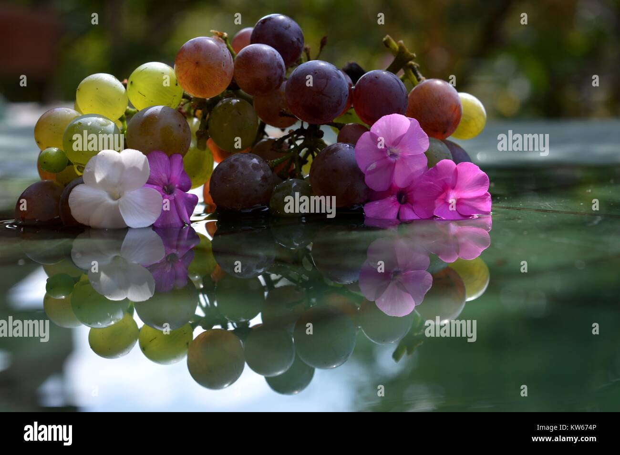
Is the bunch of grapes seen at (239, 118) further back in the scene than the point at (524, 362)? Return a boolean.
true
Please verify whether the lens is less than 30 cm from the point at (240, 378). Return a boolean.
true
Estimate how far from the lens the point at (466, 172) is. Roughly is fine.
~34 cm
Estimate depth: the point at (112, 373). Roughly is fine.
~21 cm
